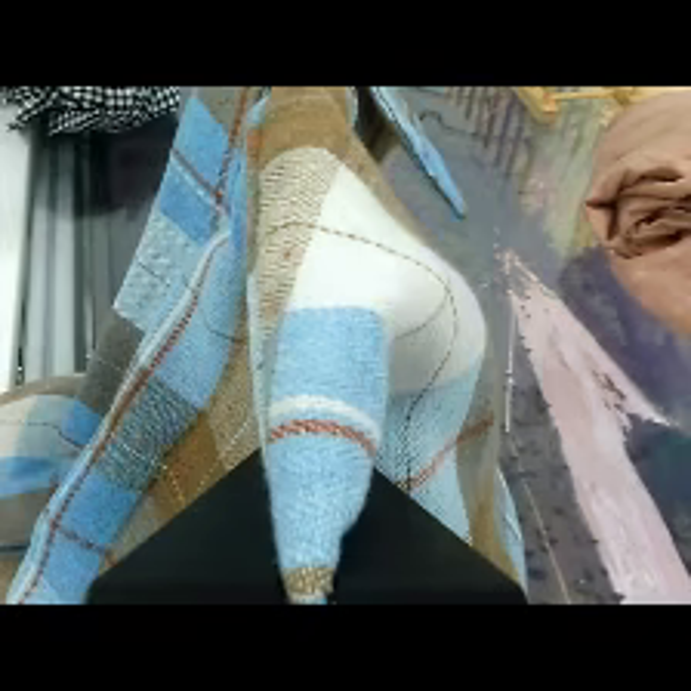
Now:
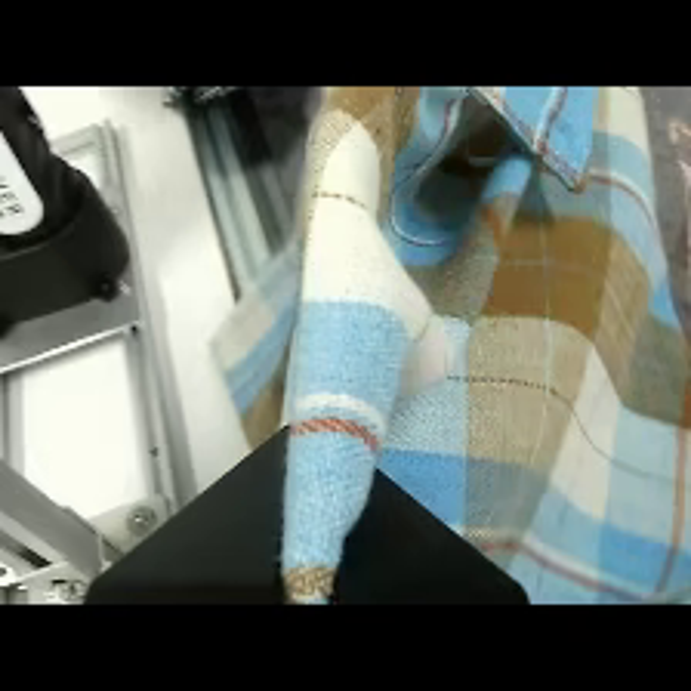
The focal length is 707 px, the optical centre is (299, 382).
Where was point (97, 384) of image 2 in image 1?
out of view
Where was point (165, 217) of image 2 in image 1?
out of view
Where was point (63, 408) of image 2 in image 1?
out of view
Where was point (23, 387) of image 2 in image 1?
out of view
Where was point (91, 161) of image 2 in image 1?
out of view
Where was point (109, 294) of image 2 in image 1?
out of view
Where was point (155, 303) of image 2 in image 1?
out of view
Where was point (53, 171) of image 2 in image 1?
out of view
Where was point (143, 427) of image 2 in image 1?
out of view
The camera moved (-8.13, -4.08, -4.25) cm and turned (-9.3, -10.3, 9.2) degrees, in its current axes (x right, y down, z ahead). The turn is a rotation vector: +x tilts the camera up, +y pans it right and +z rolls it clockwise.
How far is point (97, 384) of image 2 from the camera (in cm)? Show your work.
Same point in image 1: out of view, so can't triangulate
Estimated depth ≈ 59.5 cm
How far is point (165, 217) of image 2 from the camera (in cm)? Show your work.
Same point in image 1: out of view, so can't triangulate
Estimated depth ≈ 68.9 cm
